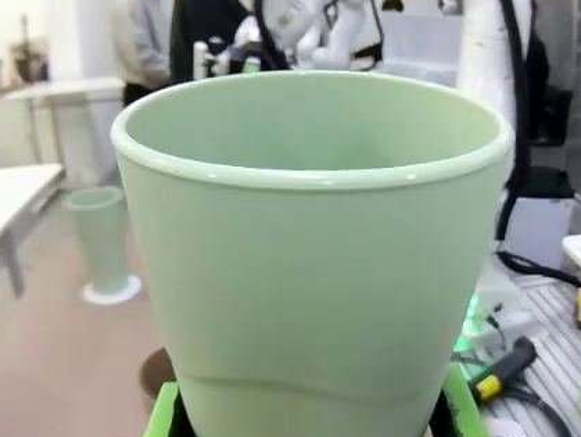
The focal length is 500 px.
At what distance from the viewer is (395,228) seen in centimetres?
6.9

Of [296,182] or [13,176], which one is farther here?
[13,176]

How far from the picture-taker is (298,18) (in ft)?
3.085

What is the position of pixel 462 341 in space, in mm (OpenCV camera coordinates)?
(308, 220, 850)

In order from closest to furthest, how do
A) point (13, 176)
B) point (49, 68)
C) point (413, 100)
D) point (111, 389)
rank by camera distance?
1. point (413, 100)
2. point (111, 389)
3. point (13, 176)
4. point (49, 68)

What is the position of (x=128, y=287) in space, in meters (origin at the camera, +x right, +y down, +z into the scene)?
(-0.265, 0.114, 0.794)

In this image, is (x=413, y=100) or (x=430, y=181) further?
(x=413, y=100)

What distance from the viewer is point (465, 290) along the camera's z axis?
0.087 m

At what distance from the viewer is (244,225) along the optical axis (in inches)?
2.68

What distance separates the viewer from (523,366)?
0.750 m

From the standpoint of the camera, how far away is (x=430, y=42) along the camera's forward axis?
212.1cm

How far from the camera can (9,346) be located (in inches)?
25.20

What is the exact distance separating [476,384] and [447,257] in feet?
2.390

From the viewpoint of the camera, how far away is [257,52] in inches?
33.04

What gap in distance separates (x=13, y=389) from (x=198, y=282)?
2.071 ft

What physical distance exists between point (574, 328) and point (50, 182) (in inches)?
54.38

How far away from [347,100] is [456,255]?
2.46 inches

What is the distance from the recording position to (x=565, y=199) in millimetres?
2047

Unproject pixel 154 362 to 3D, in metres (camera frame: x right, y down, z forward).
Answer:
(-0.113, 0.121, 0.401)

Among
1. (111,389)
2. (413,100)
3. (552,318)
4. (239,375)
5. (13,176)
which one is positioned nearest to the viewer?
(239,375)

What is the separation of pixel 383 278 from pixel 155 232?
0.117 ft

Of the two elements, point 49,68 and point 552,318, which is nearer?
point 552,318

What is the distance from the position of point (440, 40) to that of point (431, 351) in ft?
7.425
